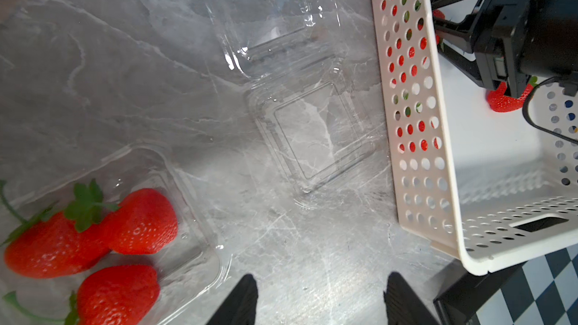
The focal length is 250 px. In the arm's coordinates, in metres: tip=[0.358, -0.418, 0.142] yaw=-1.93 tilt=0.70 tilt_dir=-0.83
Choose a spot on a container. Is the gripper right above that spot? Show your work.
Container: pixel (192, 235)
Spot straight below the gripper: (274, 231)
Gap right in the image ≈ -0.062 m
Gap up in the image ≈ 0.001 m
Image right, in the arm's axes = (cos(yaw), sin(yaw)) = (cos(-1.93), sin(-1.93)) = (-0.352, -0.936)
Image up, in the arm's axes = (-sin(yaw), cos(yaw)) = (0.936, -0.352)
Move = gap right × image right + gap up × image up = -0.062 × (-0.352, -0.936) + 0.001 × (0.936, -0.352) = (0.023, 0.058) m
New position = tip + move = (0.358, -0.418) + (0.023, 0.058) = (0.381, -0.360) m
Distance to move = √(0.023² + 0.058²) = 0.062 m
Lined up (within 0.02 m)? 0.062 ≥ 0.02, so no
